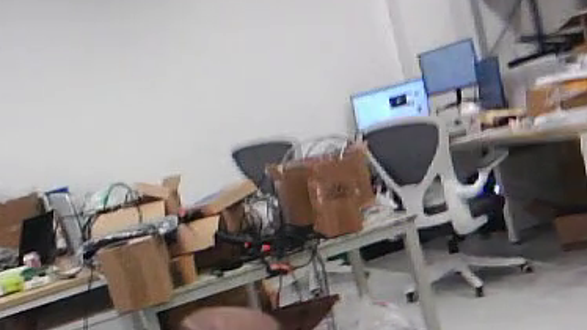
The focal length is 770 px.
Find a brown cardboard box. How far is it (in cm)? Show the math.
Position in the image: (137, 264)
Edge pixels: (129, 243), (147, 306)
Size in pixels = sqrt((147 - 129)^2 + (306 - 243)^2) = 66 px
Actual size ≈ 19.2 cm
Distance from the camera = focal length * actual size / size in pixels = 770 * 19.2 / 66 = 224.0 cm
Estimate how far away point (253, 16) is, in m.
4.05
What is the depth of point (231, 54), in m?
4.01
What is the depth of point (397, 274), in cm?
376.9
